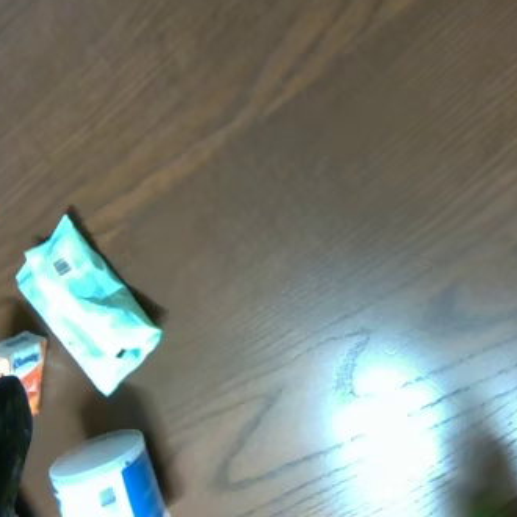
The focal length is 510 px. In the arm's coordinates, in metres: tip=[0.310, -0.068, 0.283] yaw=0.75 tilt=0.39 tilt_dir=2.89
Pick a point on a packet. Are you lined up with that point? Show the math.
Packet: at (85, 304)
Where the gripper would land: (365, 241)
Gap right in the picture ≈ -0.220 m
Gap up in the picture ≈ -0.054 m
Picture right, in the arm's axes = (cos(yaw), sin(yaw)) = (cos(0.75), sin(0.75)) = (0.732, 0.682)
Picture up, in the arm's axes = (-sin(yaw), cos(yaw)) = (-0.682, 0.732)
Move = gap right × picture right + gap up × picture up = -0.220 × (0.732, 0.682) + (-0.054) × (-0.682, 0.732) = (-0.124, -0.190) m
Target = tip + move = (0.310, -0.068) + (-0.124, -0.190) = (0.186, -0.258) m
Distance to move = √((-0.124)² + (-0.190)²) = 0.227 m
Lined up (within 0.02 m)? 0.227 ≥ 0.02, so no
